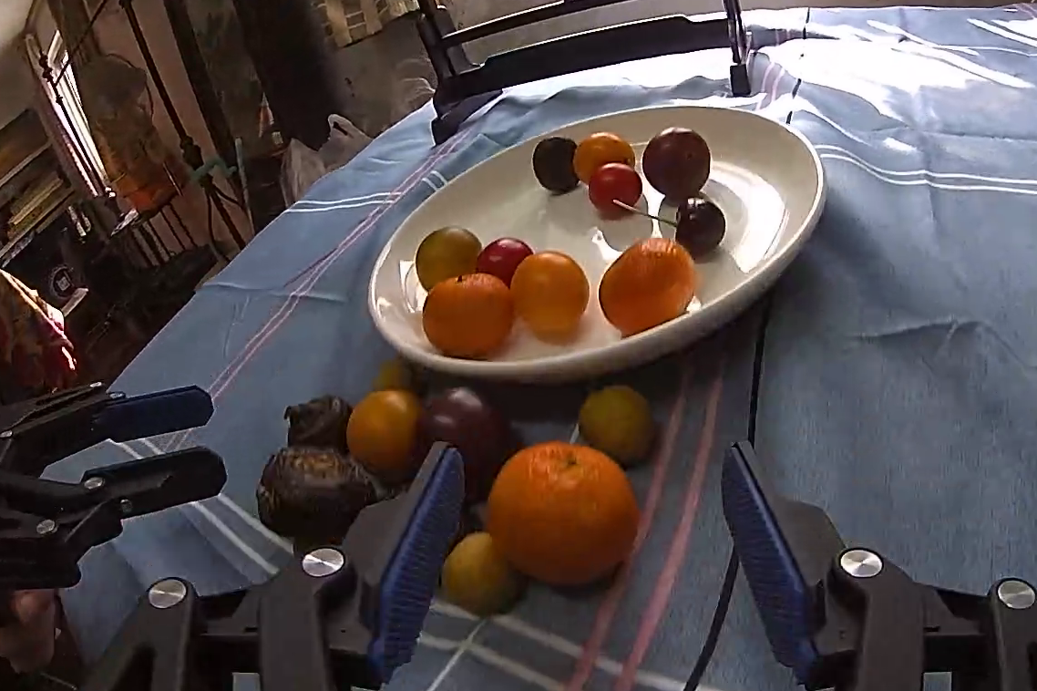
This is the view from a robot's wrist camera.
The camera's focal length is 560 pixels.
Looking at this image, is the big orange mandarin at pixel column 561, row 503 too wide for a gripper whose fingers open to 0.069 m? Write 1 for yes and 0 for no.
0

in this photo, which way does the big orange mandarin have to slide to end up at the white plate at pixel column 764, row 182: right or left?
Right

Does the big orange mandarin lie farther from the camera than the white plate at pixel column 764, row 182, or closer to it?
Closer

